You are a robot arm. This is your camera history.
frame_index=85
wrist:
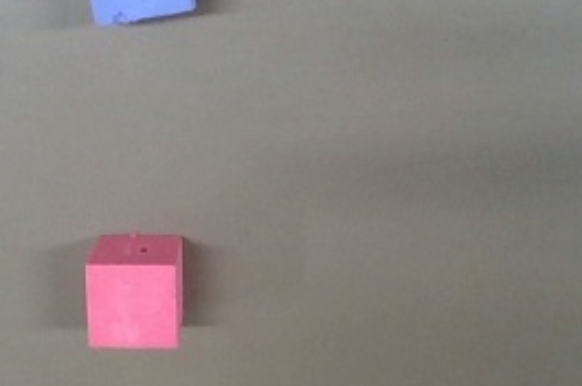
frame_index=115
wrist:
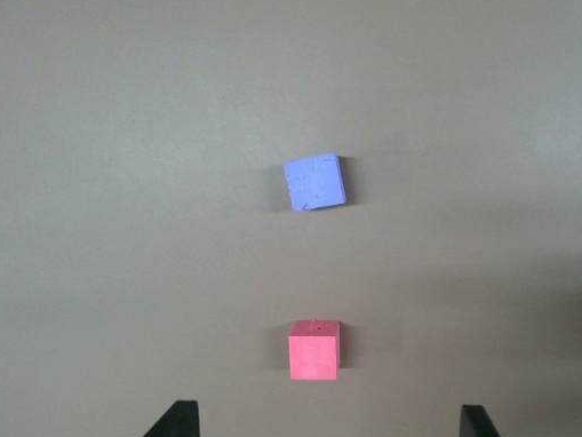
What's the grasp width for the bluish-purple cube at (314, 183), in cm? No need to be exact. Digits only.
6

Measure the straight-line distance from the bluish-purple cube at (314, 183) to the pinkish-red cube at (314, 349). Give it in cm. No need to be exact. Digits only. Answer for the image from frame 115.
21

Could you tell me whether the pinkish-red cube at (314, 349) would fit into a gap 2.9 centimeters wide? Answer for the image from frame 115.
No

